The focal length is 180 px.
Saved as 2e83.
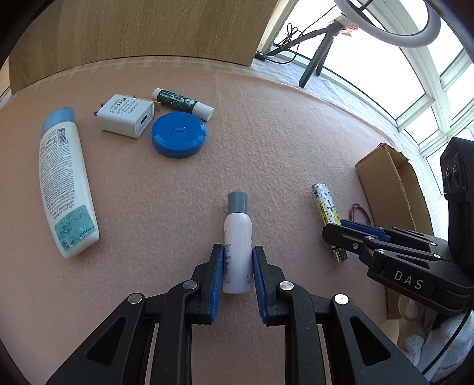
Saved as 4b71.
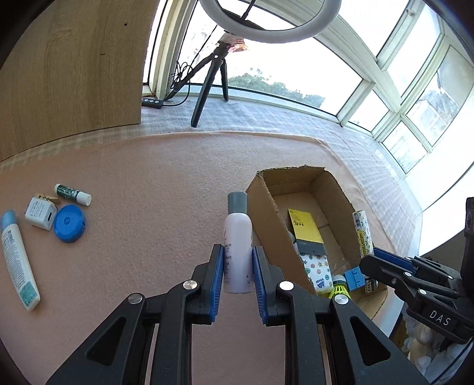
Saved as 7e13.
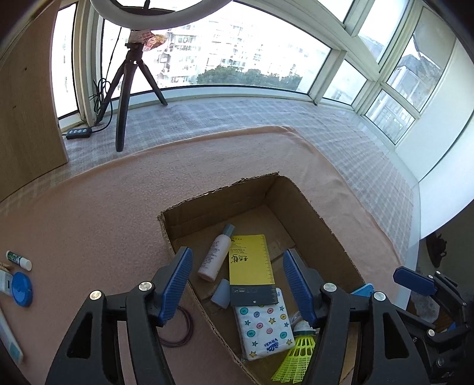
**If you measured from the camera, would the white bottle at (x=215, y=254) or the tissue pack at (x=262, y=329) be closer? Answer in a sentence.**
The tissue pack is the nearer one.

